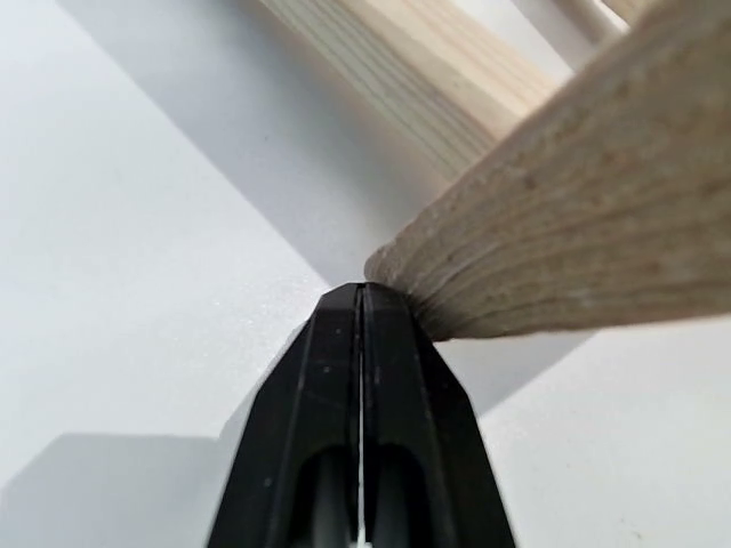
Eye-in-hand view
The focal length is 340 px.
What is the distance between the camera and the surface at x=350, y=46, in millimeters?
Depth: 107 mm.

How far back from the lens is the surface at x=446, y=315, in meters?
The depth is 0.076 m.

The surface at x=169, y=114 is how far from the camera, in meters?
About 0.125 m.

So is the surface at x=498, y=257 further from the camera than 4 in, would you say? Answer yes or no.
no

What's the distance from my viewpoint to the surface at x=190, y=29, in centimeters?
It's about 14.1 cm away.

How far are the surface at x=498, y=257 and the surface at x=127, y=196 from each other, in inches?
About 4.4 in.

